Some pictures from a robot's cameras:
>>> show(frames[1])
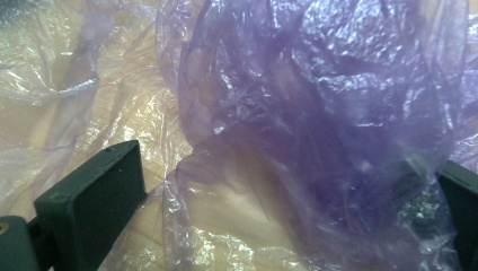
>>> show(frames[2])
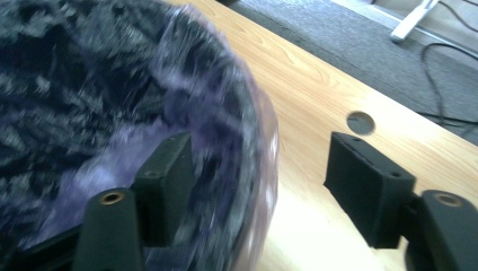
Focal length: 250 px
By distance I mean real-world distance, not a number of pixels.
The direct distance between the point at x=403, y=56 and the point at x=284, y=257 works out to 55.9 inches.
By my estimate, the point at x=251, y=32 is 21.3 inches from the camera.
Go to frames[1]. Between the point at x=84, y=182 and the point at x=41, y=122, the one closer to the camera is the point at x=84, y=182.
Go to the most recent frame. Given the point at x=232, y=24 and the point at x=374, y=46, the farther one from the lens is the point at x=374, y=46.
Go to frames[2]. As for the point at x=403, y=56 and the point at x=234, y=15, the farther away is the point at x=403, y=56.
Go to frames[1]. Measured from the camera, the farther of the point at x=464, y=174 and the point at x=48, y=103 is the point at x=48, y=103.
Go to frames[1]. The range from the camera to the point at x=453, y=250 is 2.7 inches.
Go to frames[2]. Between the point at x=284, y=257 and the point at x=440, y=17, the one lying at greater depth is the point at x=440, y=17.
